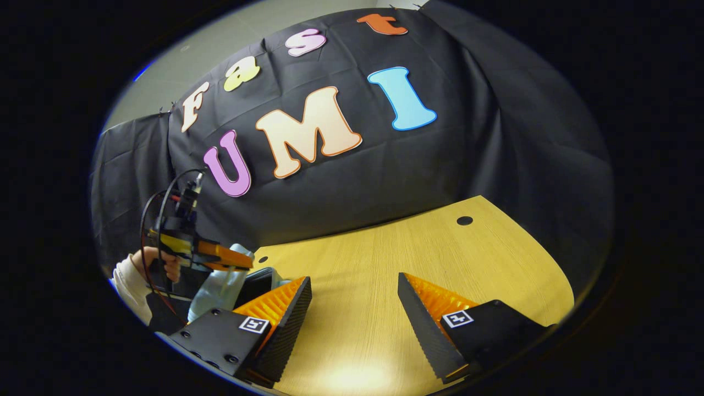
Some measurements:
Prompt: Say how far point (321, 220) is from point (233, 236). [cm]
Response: 59.0

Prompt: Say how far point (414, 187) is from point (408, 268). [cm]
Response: 35.2

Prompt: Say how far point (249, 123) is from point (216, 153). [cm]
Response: 25.2

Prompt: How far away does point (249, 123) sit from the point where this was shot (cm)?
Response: 62.3

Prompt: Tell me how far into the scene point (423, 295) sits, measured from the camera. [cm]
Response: 10.4

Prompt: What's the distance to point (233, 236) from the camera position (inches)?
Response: 33.8

